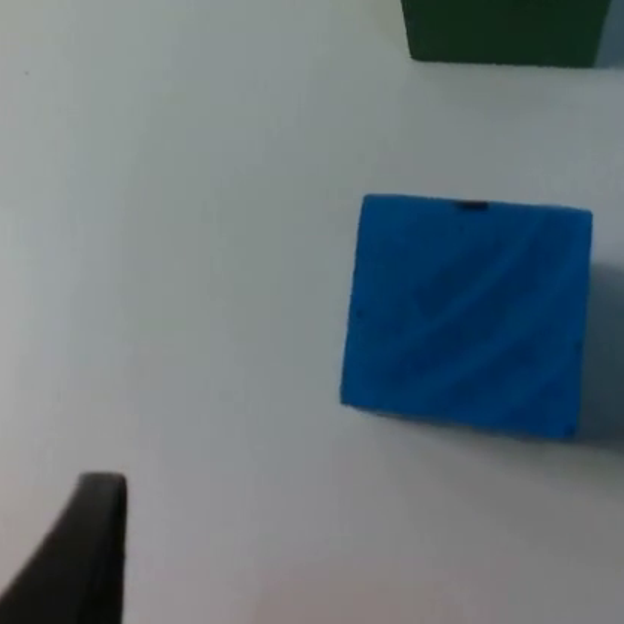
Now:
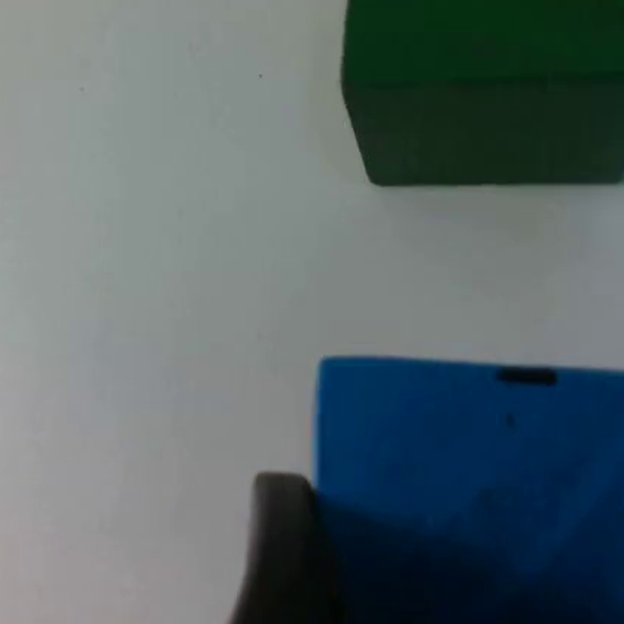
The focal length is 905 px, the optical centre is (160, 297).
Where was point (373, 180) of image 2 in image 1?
[413, 57]
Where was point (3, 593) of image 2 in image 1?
[111, 345]
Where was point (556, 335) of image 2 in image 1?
[534, 177]
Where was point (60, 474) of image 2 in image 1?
[157, 264]
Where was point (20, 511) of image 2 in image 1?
[125, 289]
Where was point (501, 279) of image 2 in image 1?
[499, 135]
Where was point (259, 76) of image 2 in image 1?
out of view
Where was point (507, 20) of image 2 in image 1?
out of view
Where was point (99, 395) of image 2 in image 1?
[190, 208]
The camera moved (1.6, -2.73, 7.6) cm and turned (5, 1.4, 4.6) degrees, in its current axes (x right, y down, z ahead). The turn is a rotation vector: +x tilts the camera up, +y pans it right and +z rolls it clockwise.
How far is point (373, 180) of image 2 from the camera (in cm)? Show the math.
Same point in image 1: (413, 57)
Lens distortion: small
With the camera's turn undone = (413, 57) rotated by (-5, -1.4, -4.6) degrees = (368, 123)
Parallax in y = 123 − 180 = -57 px
Pixels from centre = 123 − 297 = -174 px
Depth = (focal length × move down − pixels from centre × move ahead) / parallax = (905 × (-2.73) − (-174) × 7.6) / (-57) = (-2470.65 − (-1322.4)) / (-57) = -1148.25 / (-57) = 20.1 cm
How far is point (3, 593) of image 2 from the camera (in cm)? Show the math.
Same point in image 1: (111, 345)
Lens distortion: small
With the camera's turn undone = (111, 345) rotated by (-5, -1.4, -4.6) degrees = (96, 430)
Parallax in y = 430 − 593 = -163 px
Pixels from centre = 430 − 297 = 133 px
Depth = (focal length × move down − pixels from centre × move ahead) / parallax = (905 × (-2.73) − 133 × 7.6) / (-163) = (-2470.65 − 1010.8) / (-163) = -3481.45 / (-163) = 21.4 cm
